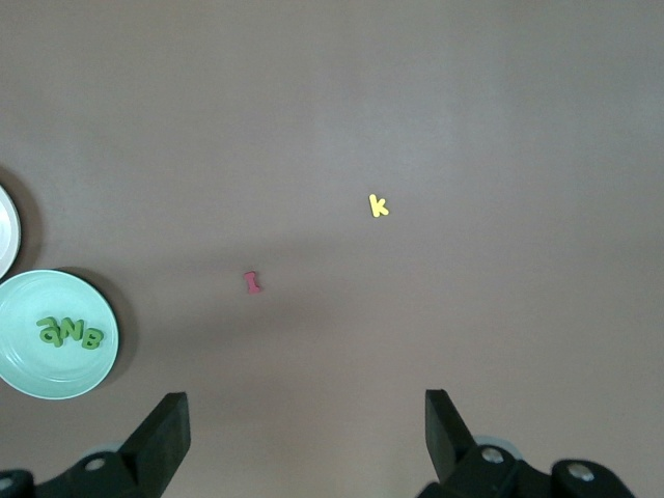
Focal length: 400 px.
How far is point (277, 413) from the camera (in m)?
0.637
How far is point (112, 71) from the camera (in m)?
0.559
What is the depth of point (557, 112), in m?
0.576
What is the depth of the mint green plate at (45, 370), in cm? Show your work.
Physical size ~ 19.4 cm
Edge pixels: (59, 272), (59, 398)
Apparent size = 398 - 272 = 126 px
Depth = focal length * physical size / apparent size = 400 * 19.4 / 126 = 61.6 cm
